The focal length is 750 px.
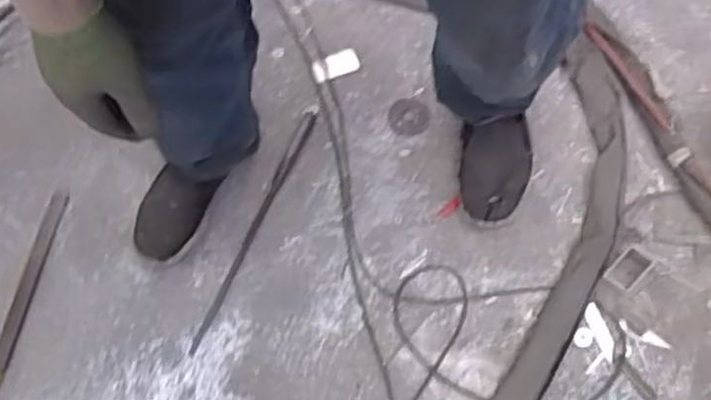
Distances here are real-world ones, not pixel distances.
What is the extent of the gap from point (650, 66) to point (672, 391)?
1.663ft

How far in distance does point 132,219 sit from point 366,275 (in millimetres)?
383

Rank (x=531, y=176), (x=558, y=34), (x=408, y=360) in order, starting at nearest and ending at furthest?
(x=558, y=34), (x=408, y=360), (x=531, y=176)

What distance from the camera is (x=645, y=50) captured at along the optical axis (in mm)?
1254

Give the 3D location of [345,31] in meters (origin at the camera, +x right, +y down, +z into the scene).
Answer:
(-0.020, -0.274, 1.273)

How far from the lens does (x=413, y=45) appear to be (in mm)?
1281

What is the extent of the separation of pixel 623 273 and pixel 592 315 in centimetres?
7.8

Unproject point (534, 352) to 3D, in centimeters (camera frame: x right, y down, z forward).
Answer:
(25.2, 21.9, 108.3)

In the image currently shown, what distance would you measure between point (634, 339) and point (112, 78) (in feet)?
2.709

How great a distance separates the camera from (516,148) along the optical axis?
1.145 metres

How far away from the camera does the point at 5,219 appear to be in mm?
1160

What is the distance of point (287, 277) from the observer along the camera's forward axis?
112.8cm

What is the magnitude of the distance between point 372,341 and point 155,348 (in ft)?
1.063

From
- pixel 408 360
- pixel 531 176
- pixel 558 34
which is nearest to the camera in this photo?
pixel 558 34

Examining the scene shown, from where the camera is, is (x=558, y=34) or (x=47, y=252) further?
(x=47, y=252)

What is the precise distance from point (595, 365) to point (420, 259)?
0.942 ft

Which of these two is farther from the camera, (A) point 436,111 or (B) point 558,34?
(A) point 436,111

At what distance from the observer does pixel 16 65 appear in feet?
4.182

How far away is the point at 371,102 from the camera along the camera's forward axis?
1.228m

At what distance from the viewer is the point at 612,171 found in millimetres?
1159

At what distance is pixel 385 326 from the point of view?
110.0 cm

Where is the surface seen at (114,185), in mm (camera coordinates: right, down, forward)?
(-387, -23, 1186)

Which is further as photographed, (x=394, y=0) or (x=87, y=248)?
(x=394, y=0)
